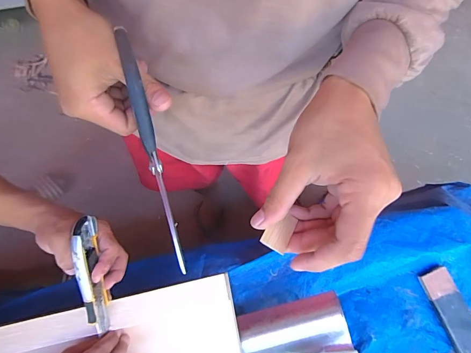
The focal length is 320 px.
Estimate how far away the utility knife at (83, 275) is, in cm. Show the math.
Edges: (81, 217), (99, 335)
Real size across the view ~ 15.9 cm
Apparent size = sqrt((99 - 81)**2 + (335 - 217)**2) = 119 px
Depth = focal length * real size / apparent size = 320 * 15.9 / 119 = 42.8 cm
